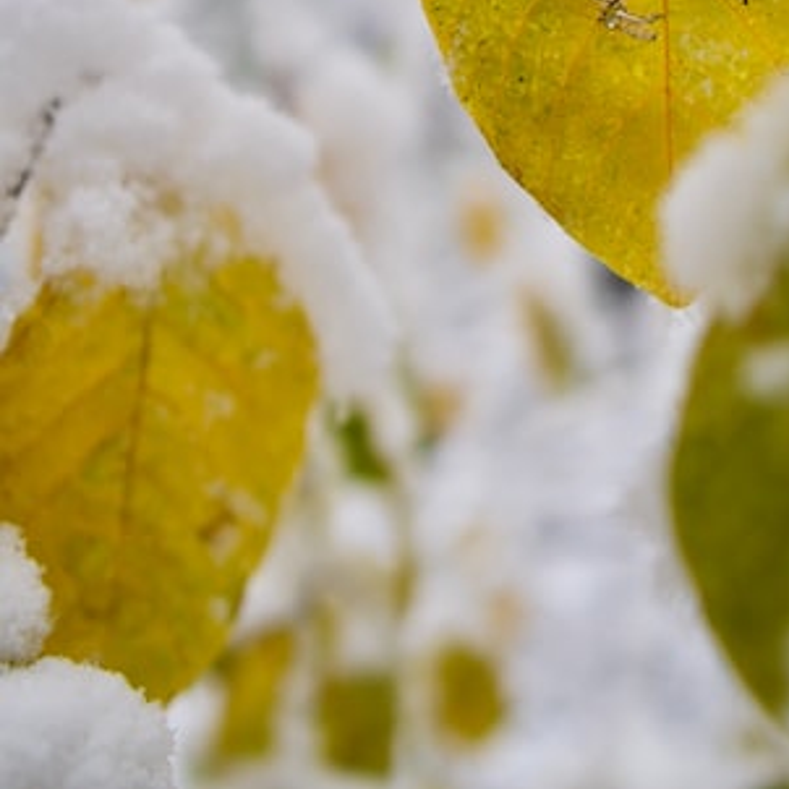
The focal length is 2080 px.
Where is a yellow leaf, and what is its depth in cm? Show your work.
Pixel: (359, 722)
Edges: (356, 675), (364, 774)
Apparent size = sqrt((364 - 356)^2 + (774 - 675)^2) = 99 px
True size ≈ 2.3 cm
Distance from the camera = focal length * true size / apparent size = 2080 * 2.3 / 99 = 48.3 cm
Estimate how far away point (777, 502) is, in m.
0.179
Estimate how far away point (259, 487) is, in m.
0.232
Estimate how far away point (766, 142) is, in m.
0.188
